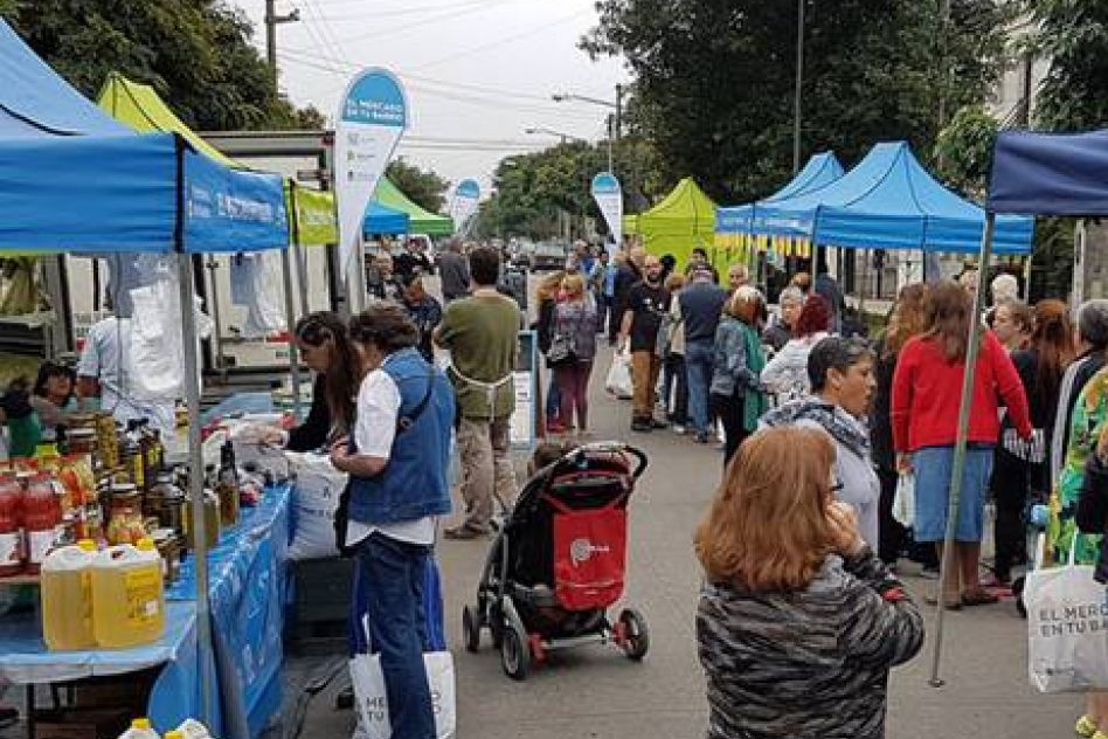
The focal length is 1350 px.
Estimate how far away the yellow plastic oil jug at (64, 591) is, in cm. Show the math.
Edge pixels: (67, 545), (66, 651)
Actual span ~ 33.7 cm
Span in the image = sqrt((67 - 66)**2 + (651 - 545)**2) = 106 px
Distance = focal length * actual span / span in the image = 1350 * 33.7 / 106 = 429.2 cm
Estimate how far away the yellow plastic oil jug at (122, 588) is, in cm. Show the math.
Edge pixels: (128, 544), (128, 648)
Actual span ~ 33.1 cm
Span in the image = 648 - 544 = 104 px
Distance = focal length * actual span / span in the image = 1350 * 33.1 / 104 = 429.7 cm
